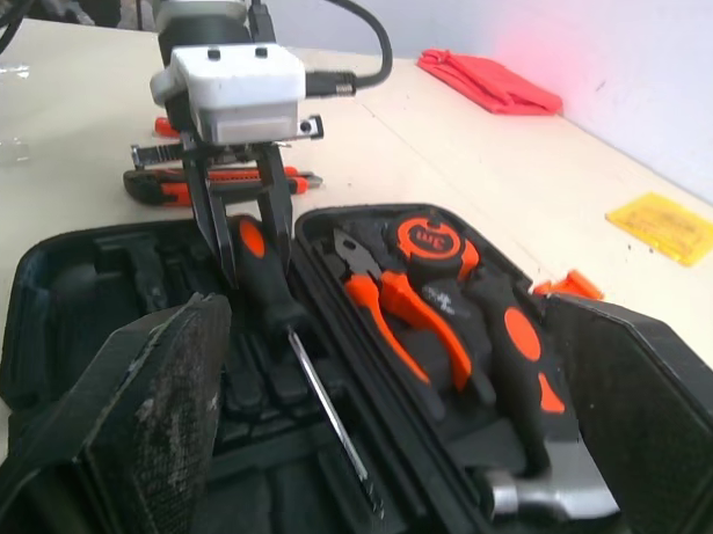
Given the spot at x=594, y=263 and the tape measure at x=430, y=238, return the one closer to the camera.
the tape measure at x=430, y=238

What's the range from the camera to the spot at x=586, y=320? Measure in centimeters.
8 centimeters

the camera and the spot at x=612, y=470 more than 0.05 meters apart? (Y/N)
Y

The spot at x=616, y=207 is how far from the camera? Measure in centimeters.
53 centimeters

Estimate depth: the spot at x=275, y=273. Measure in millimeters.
262 millimeters

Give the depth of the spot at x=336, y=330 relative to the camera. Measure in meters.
0.24 meters

